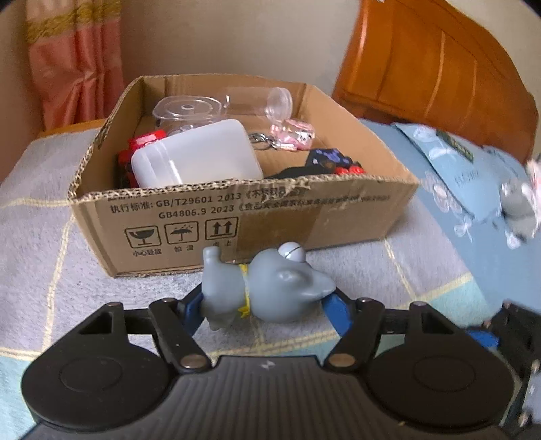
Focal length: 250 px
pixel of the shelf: not in this picture
depth to the point at (412, 328): 2.7 in
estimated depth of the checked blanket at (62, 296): not in this picture
the point at (390, 400) distance from lens: 1.7 in
the cardboard box at (270, 216)-the point at (74, 209) closer to camera: the point at (74, 209)
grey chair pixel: can't see any grey chair
